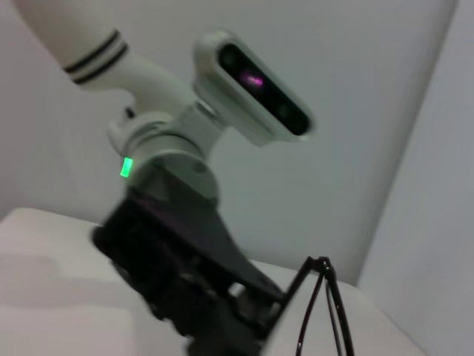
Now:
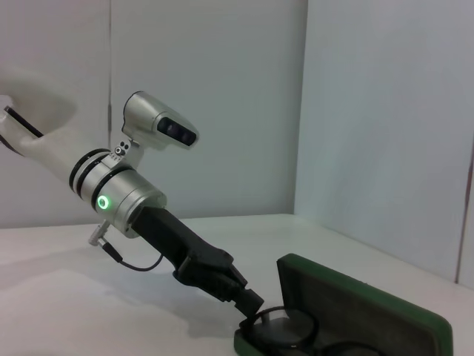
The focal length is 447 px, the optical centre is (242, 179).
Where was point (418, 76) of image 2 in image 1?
out of view
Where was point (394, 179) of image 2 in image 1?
out of view
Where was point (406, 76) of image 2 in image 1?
out of view
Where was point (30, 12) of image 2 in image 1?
[135, 11]
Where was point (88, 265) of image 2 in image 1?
[107, 288]
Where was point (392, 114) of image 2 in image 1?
out of view
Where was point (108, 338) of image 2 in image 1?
out of view
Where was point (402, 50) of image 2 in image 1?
out of view
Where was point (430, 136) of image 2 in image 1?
out of view
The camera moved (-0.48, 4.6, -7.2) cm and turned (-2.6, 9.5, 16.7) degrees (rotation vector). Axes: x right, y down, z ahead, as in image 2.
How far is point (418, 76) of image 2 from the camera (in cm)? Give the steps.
In image 1: out of view, so can't triangulate
Depth by eye ≈ 58.2 cm
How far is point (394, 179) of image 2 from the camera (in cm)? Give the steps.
In image 1: out of view, so can't triangulate
Depth by eye ≈ 63.5 cm
